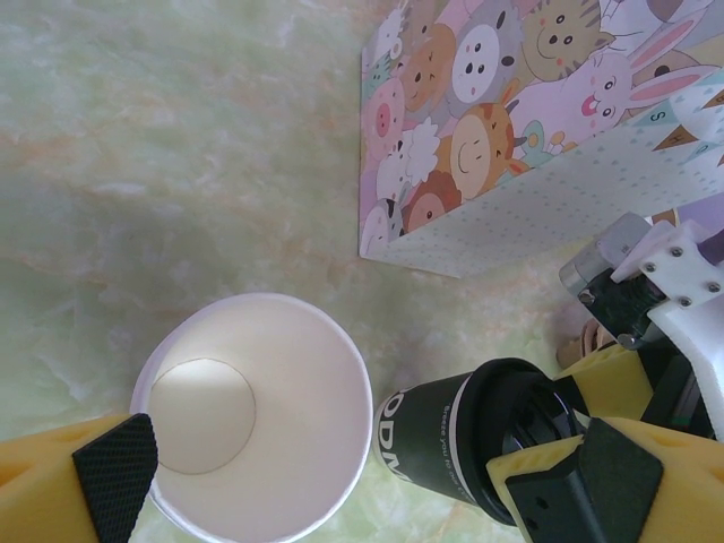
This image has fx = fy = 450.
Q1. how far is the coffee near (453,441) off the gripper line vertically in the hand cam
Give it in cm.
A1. 12.5 down

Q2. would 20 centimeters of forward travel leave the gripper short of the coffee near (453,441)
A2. no

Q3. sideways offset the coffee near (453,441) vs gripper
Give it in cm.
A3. 4.6 right

